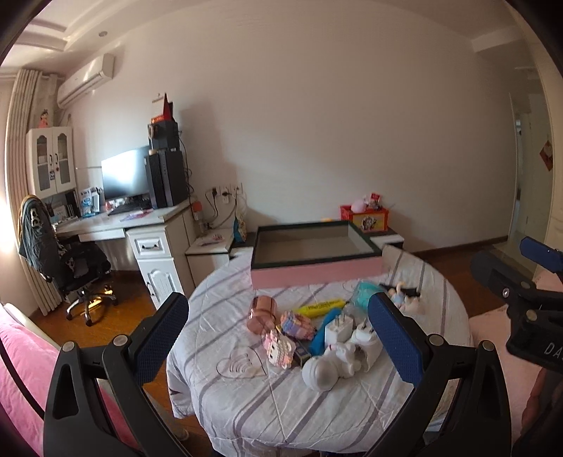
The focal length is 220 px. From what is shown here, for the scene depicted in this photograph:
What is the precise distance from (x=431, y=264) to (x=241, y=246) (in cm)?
170.5

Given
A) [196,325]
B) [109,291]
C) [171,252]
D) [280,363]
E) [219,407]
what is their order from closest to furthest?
[219,407] < [280,363] < [196,325] < [171,252] < [109,291]

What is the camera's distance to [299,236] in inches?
25.34

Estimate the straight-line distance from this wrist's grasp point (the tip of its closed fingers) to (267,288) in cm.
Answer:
31.5

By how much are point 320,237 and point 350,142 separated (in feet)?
3.799

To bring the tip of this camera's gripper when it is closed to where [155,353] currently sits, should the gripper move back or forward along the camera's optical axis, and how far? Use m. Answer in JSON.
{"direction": "back", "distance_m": 0.062}

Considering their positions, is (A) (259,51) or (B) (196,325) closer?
(B) (196,325)

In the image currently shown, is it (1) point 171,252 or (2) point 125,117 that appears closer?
(1) point 171,252

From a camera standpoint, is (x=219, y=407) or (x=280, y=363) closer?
(x=219, y=407)

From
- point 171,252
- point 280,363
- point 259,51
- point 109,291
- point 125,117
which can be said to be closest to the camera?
point 280,363

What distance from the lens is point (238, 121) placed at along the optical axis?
141.9 centimetres

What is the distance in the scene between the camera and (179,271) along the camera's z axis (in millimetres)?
1214

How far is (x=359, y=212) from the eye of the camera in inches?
56.63

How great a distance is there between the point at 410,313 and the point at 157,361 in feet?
1.120

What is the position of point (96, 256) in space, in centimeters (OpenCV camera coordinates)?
(-148.3, 20.5, 131.4)

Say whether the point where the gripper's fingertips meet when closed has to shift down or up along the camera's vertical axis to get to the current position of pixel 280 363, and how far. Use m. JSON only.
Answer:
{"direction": "down", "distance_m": 0.138}

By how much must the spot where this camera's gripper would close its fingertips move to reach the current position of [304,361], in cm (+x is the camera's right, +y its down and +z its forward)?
(3.6, 13.5, 11.4)

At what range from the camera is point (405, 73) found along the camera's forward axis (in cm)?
125.6

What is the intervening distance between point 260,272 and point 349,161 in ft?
4.534

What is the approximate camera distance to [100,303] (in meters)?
1.385

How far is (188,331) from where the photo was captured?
313mm

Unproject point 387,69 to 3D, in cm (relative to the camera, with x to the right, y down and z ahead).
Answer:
(93.1, -136.5, 125.8)

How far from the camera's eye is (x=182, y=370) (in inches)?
9.98

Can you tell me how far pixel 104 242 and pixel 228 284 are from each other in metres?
2.156

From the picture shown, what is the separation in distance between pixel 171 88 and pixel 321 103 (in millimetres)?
1190

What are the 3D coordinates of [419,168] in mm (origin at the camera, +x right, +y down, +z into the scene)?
(1232, -538, 1521)

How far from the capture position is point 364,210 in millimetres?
1450
